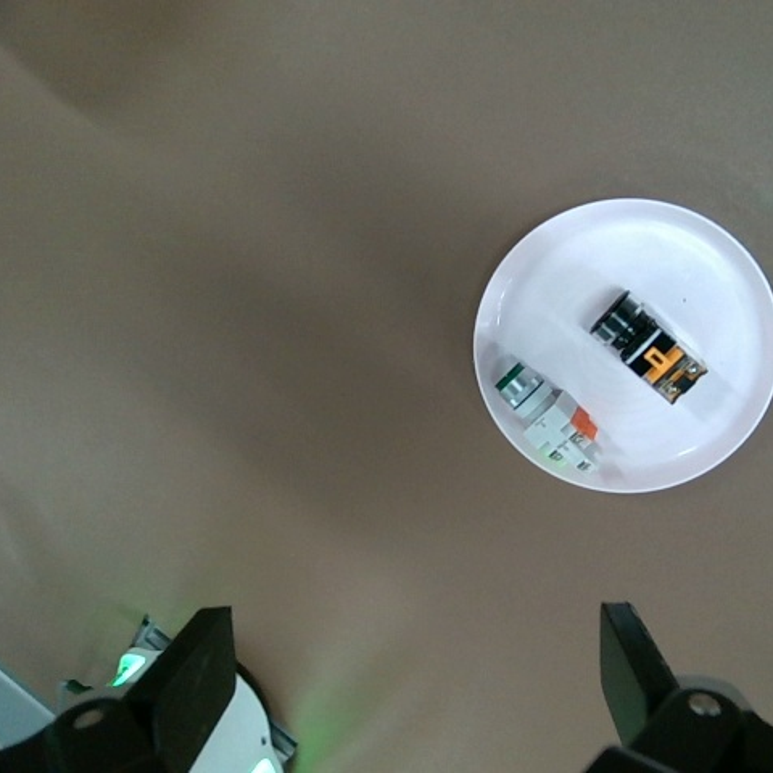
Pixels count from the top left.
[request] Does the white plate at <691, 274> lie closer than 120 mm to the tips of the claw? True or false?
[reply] False
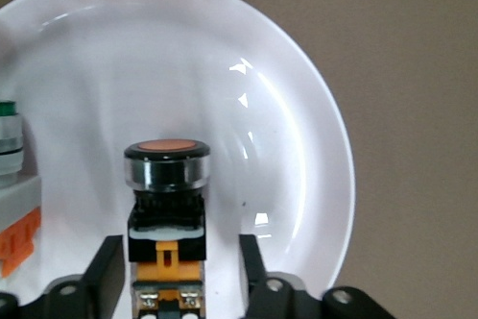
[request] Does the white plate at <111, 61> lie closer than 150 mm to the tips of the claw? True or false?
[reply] True
